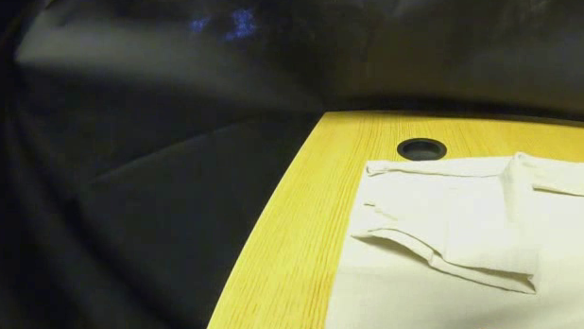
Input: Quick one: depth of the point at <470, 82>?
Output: About 33.0cm
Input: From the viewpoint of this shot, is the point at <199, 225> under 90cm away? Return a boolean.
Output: True
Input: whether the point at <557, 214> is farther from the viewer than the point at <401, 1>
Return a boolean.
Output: False
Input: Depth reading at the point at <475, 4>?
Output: About 26.0cm
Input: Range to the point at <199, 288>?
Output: About 36.9cm
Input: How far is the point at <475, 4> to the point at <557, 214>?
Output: About 28.1cm
